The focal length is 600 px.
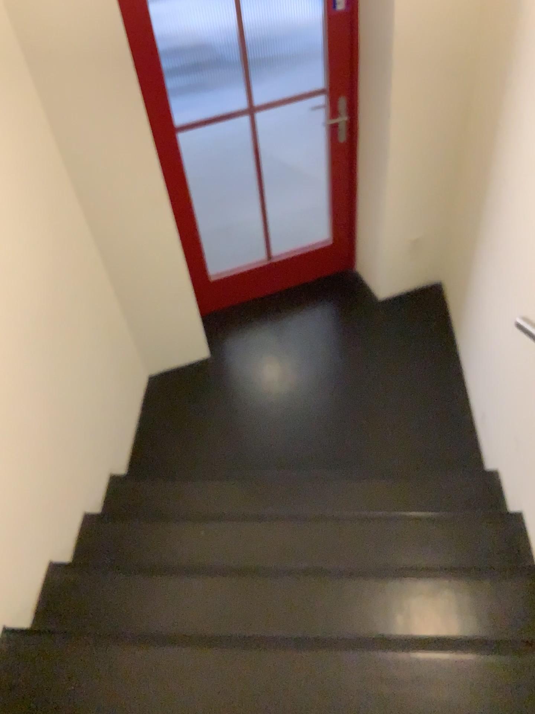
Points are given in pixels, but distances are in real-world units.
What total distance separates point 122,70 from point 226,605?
1857 millimetres

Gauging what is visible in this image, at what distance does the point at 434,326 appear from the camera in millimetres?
3316

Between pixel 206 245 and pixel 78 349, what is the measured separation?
182cm

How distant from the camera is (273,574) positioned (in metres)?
2.02

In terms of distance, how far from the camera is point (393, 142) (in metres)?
2.79

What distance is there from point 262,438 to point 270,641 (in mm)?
1313

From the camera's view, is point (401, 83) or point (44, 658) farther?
point (401, 83)

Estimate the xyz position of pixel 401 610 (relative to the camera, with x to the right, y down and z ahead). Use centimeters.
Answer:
(40, 78, 183)

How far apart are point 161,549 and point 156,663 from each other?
1.80ft

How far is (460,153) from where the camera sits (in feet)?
9.50

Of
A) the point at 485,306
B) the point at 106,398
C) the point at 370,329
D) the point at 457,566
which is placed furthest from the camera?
the point at 370,329

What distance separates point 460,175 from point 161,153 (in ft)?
4.75

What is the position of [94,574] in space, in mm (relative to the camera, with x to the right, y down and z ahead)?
(-596, 752, 2062)

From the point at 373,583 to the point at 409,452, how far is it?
893mm

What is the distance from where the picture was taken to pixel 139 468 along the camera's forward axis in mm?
2805

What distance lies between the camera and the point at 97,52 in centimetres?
208

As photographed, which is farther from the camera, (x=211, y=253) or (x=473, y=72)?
(x=211, y=253)

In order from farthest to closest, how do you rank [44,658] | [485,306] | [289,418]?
[289,418]
[485,306]
[44,658]

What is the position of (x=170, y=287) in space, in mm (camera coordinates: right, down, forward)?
(-473, -325, 2885)

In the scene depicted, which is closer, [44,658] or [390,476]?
[44,658]

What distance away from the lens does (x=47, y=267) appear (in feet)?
7.00

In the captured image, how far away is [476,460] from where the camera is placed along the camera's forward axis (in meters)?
2.63

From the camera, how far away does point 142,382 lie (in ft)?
10.4
